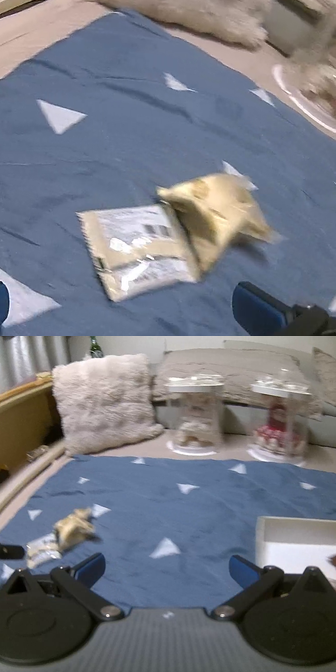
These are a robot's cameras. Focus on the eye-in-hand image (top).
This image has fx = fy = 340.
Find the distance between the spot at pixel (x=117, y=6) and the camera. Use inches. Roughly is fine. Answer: ~19 in.
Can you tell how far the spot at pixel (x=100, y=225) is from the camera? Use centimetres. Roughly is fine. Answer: ~22 cm.
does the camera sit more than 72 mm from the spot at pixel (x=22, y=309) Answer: Yes.
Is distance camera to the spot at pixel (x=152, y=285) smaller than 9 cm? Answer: No.
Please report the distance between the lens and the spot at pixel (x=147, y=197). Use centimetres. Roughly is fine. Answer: ~26 cm.
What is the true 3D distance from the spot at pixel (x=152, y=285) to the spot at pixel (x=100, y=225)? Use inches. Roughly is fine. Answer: ~2 in.
